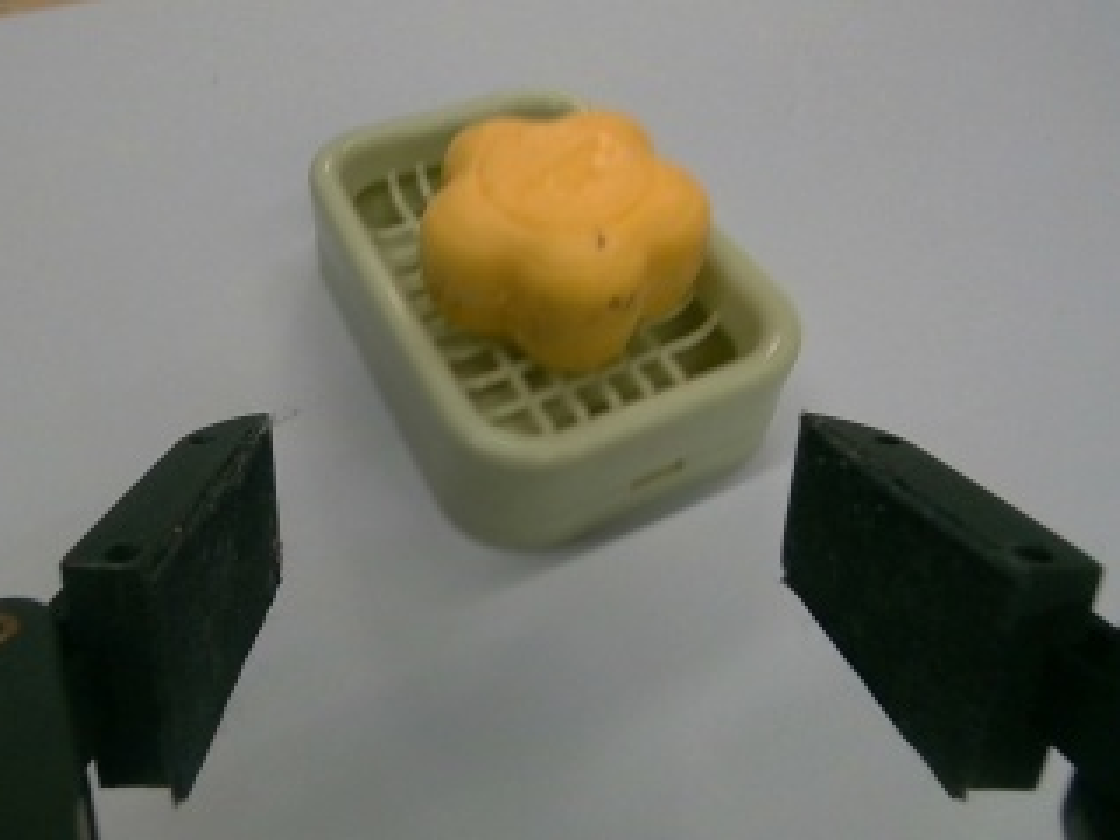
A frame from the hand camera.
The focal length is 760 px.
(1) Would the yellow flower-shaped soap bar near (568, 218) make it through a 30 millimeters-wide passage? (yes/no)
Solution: No.
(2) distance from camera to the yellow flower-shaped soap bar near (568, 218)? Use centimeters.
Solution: 15.5 centimeters.
